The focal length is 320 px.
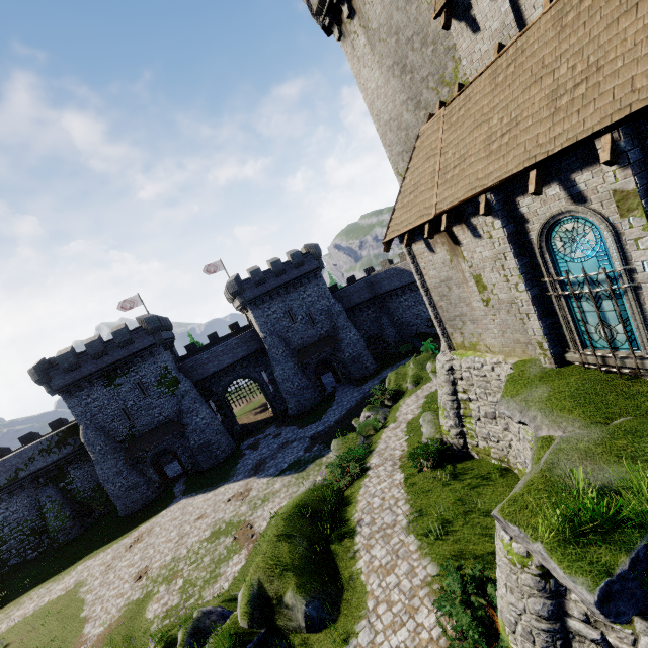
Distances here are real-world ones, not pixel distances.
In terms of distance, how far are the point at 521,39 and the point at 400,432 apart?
58.9 feet

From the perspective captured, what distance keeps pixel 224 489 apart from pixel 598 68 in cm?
3205

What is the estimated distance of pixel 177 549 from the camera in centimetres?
2255

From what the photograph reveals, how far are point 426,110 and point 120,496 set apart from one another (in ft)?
131

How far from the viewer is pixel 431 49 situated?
12109 millimetres

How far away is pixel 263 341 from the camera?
38750mm

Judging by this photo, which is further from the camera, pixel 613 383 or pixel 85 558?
pixel 85 558

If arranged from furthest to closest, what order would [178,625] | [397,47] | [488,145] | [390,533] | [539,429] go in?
[178,625]
[397,47]
[390,533]
[488,145]
[539,429]

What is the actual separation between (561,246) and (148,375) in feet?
118

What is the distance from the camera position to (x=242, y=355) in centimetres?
3941

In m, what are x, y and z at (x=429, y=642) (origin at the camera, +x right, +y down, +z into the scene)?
(2.79, 8.39, 8.54)

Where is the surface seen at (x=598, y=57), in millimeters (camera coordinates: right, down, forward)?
(5439, -5278, 6410)

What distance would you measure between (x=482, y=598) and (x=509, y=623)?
980mm

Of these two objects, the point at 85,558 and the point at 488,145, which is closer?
the point at 488,145

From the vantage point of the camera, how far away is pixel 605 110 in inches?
243

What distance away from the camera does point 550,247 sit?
28.5 ft

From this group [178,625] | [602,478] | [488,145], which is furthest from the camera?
[178,625]

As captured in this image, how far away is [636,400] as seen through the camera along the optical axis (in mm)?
7621

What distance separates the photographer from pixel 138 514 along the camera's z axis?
3125cm

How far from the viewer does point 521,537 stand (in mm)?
6066

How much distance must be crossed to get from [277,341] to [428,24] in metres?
30.2

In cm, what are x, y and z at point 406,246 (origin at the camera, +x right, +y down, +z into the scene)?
(326, -306, 1280)

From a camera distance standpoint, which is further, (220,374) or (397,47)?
(220,374)
